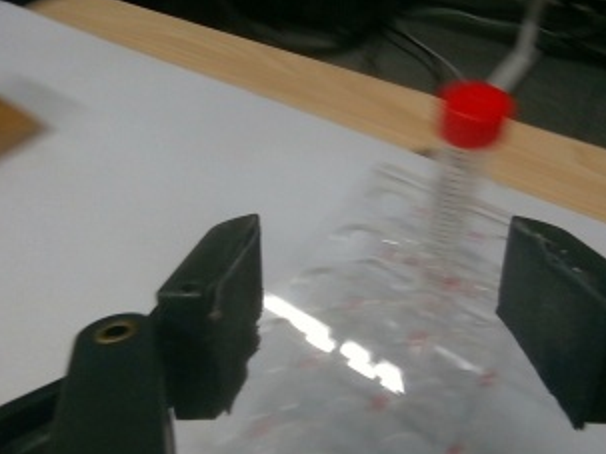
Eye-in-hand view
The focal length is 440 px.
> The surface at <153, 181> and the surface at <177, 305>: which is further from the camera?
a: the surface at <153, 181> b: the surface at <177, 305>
a: the surface at <153, 181>
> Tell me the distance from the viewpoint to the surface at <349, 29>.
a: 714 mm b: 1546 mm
b: 1546 mm
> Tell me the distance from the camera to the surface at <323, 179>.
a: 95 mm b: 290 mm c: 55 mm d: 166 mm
b: 290 mm
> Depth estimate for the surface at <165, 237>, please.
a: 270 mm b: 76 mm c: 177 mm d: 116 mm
a: 270 mm
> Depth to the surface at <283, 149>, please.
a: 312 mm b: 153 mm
a: 312 mm
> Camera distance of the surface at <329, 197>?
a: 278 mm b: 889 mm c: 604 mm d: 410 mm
a: 278 mm
